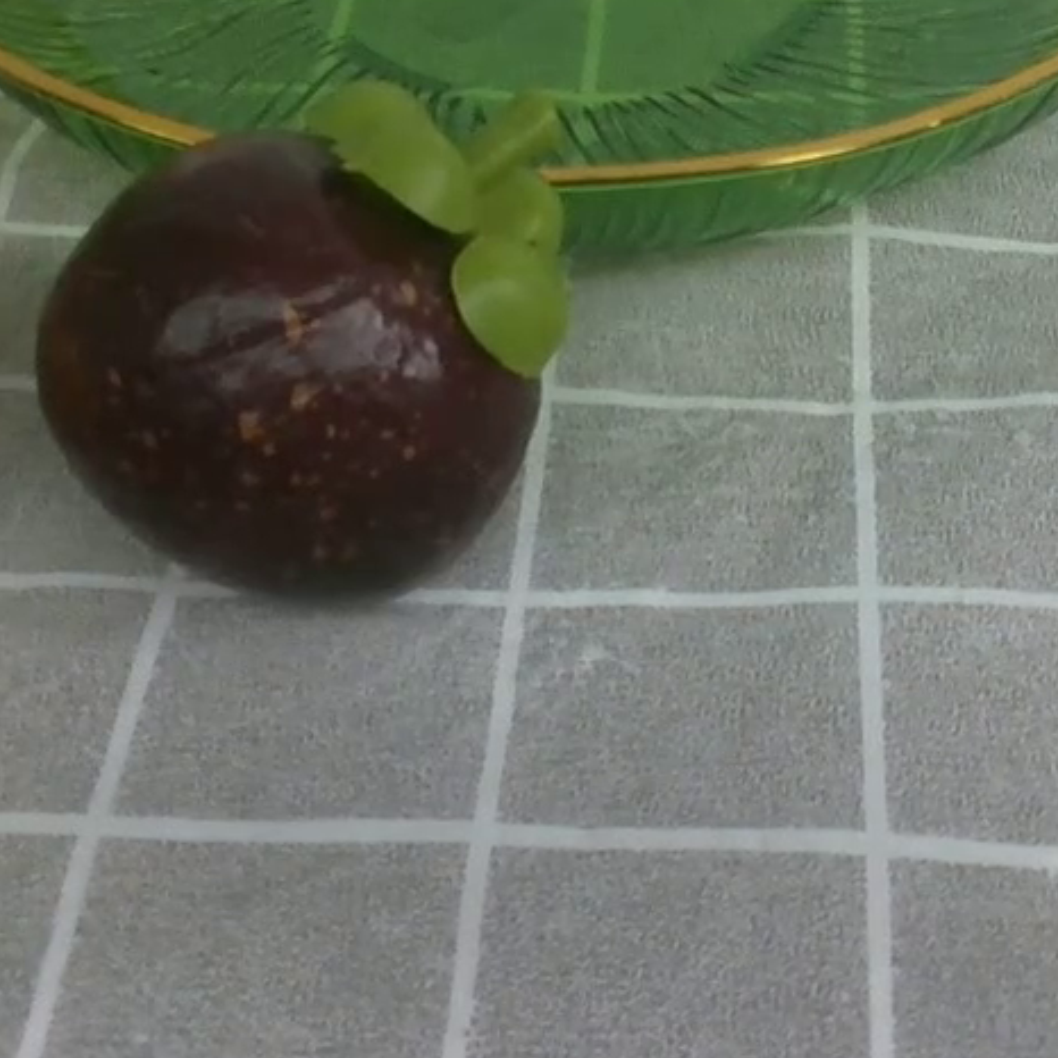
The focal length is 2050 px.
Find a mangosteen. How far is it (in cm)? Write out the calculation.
Pixel: (303, 323)
Endpoints: (37, 339), (559, 339)
Size in pixels = 559 - 37 = 522 px
Actual size ≈ 6.6 cm
Depth = focal length · actual size / size in pixels = 2050 · 6.6 / 522 = 25.9 cm
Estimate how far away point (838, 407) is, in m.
0.313
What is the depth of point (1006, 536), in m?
0.293
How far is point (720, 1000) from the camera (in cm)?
24.3
